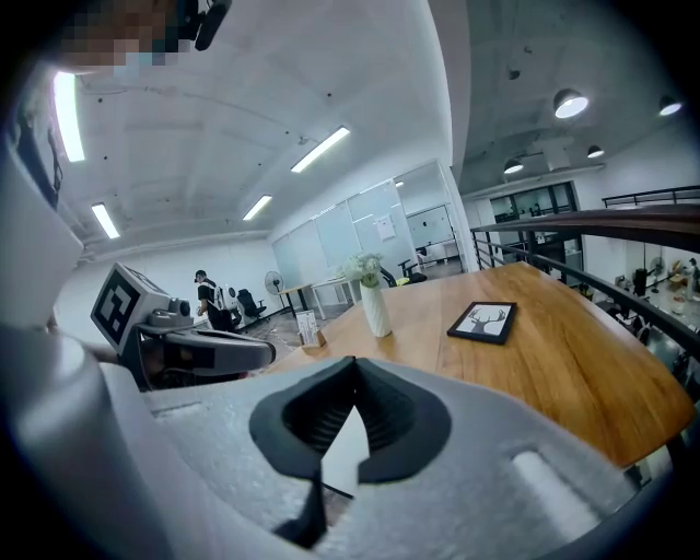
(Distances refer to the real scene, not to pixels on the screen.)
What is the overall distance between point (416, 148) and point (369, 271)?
3.446 meters

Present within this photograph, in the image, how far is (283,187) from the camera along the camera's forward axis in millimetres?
3905

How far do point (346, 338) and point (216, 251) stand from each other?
543.5cm

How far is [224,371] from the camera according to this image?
11.4cm

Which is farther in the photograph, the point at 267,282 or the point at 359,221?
the point at 267,282

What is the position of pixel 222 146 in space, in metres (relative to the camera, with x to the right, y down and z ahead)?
(-2.352, -2.354, 2.041)

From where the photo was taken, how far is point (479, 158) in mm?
3562

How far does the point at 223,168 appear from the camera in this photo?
2588 mm

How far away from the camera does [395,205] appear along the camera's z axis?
313.5 centimetres

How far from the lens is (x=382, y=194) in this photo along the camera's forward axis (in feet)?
10.533

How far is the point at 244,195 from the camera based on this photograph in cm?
380.1

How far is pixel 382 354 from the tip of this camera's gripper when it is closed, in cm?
38.9

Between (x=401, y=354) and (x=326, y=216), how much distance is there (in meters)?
4.027

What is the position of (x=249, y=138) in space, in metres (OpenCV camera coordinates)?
(-1.863, -2.498, 2.176)

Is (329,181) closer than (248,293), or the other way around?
(329,181)

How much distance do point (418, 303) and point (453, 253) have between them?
15.415 ft

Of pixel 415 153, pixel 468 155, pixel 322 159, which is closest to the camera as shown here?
pixel 415 153

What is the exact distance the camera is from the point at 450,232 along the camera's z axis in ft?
12.438

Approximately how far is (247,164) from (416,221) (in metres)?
4.233

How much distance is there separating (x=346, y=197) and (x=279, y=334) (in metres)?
3.413

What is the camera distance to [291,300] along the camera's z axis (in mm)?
4854

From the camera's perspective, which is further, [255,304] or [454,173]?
[255,304]

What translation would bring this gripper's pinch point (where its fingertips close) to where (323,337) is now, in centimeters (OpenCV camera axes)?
(-11.2, 19.2, 52.6)

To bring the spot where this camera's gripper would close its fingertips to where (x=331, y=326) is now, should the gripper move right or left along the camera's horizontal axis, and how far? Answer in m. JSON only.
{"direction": "left", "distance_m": 0.096}

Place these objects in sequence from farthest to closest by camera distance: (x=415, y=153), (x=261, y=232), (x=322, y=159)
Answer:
(x=261, y=232) > (x=322, y=159) > (x=415, y=153)

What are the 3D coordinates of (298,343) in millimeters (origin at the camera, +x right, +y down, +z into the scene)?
(-926, 1144, 2597)

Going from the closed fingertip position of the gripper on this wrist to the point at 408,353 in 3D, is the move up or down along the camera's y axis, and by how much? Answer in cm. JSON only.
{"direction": "down", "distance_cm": 15.5}
